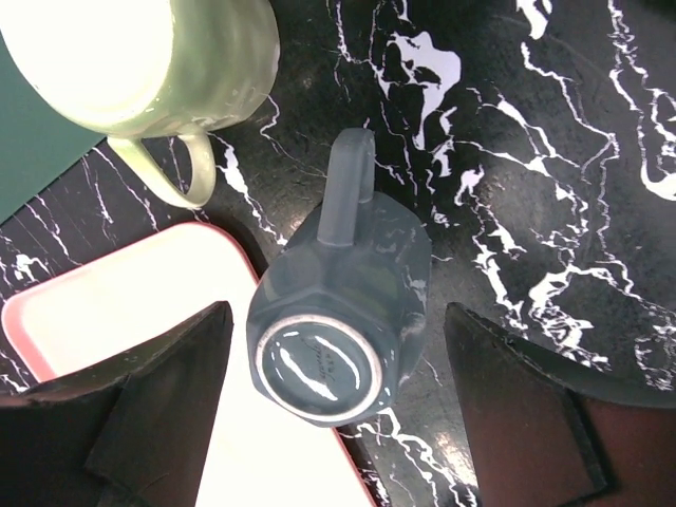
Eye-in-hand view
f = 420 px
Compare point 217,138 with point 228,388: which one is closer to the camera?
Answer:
Measured from the camera, the closer of point 217,138 and point 228,388 is point 217,138.
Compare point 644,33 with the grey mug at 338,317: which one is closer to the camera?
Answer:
Measured from the camera, the closer of point 644,33 and the grey mug at 338,317 is the grey mug at 338,317.
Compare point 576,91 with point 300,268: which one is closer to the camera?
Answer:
Measured from the camera, the closer of point 576,91 and point 300,268 is point 300,268.
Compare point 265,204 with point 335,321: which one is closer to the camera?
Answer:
Measured from the camera, the closer of point 265,204 and point 335,321 is point 335,321.
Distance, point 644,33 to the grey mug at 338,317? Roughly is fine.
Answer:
Straight-line distance, point 644,33 to the grey mug at 338,317: 19 cm.
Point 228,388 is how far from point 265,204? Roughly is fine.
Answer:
The distance separating point 265,204 and point 228,388 is roughly 15 cm.
